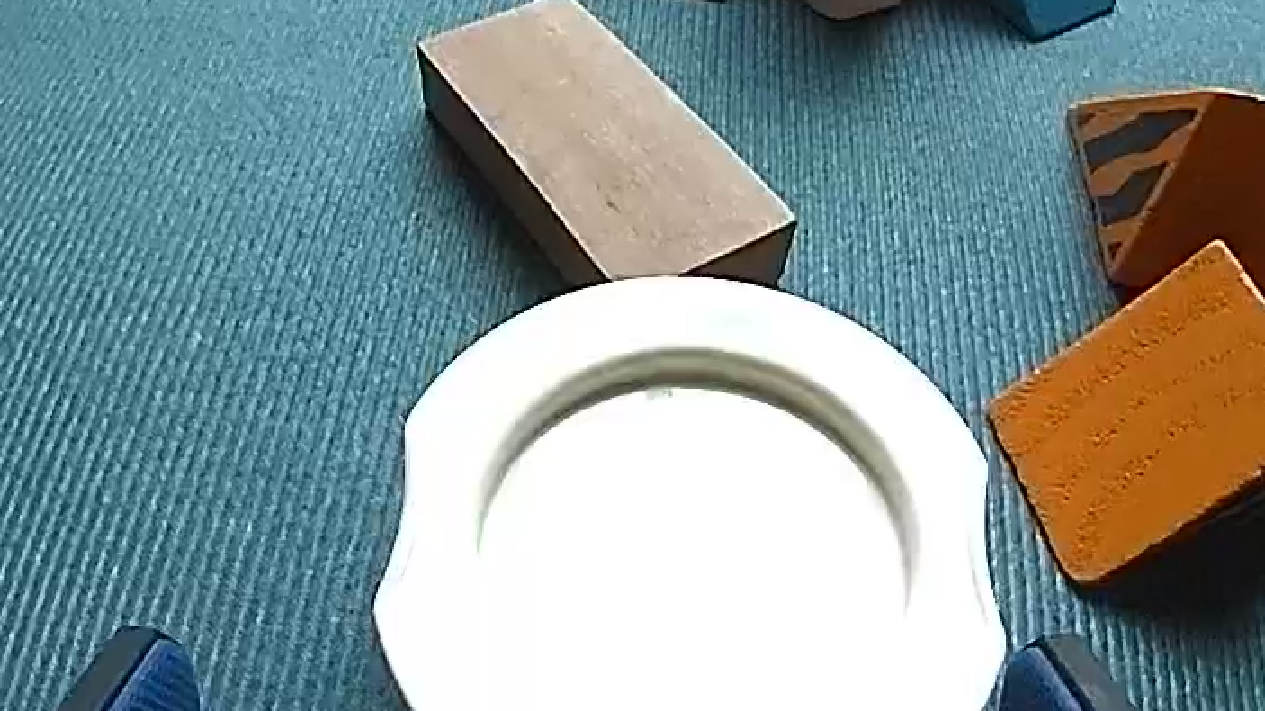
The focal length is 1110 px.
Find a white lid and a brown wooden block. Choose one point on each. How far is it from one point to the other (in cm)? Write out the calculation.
White lid: at (686, 611), depth ~ 11.0 cm
Brown wooden block: at (567, 123), depth ~ 15.8 cm
Gap across the image ~ 6.0 cm
Depth gap = 15.8 - 11.0 = 4.8 cm
Distance = sqrt(gap across the image**2 + depth gap**2) = sqrt(6.0**2 + 4.8**2) = 7.7 cm
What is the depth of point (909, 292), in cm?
15.9
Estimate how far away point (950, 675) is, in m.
0.10
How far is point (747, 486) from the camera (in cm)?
11.9
